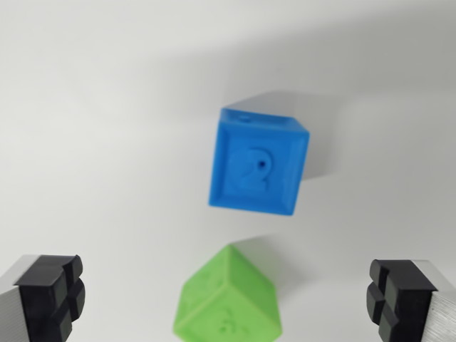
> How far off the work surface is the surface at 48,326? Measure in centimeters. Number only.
18.3
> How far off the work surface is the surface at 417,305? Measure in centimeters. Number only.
18.2
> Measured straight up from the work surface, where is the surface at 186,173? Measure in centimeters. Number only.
0.0
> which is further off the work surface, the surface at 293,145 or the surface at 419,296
surface at 419,296
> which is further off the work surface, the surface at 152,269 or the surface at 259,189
surface at 259,189
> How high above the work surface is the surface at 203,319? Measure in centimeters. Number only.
5.0
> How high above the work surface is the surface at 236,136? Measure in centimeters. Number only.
5.1
